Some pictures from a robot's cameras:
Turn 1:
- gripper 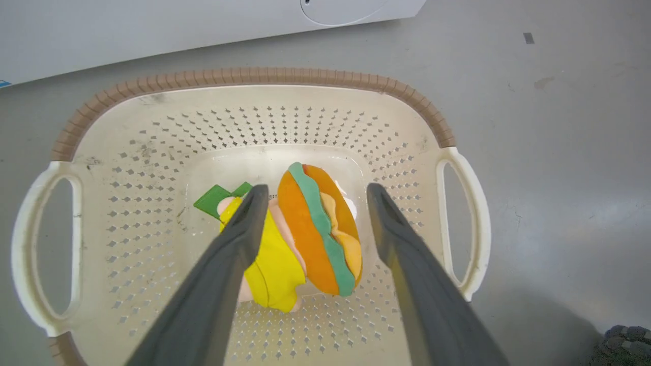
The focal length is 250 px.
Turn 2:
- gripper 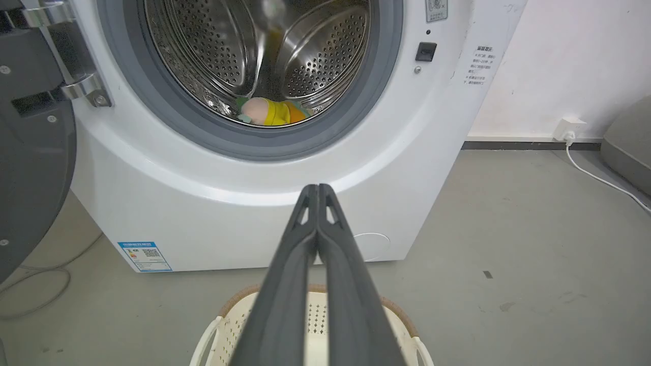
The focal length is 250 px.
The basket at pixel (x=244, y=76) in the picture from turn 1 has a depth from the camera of 7.6 inches.
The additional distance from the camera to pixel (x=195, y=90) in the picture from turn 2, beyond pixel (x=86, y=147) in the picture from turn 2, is 3.8 inches.
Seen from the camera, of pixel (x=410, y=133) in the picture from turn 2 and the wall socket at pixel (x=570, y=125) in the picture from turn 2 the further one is the wall socket at pixel (x=570, y=125) in the picture from turn 2.
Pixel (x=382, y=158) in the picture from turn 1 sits 11.7 inches from the camera.
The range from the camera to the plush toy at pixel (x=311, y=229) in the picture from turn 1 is 8.9 inches.
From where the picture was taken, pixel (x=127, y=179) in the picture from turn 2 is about 14.6 inches away.
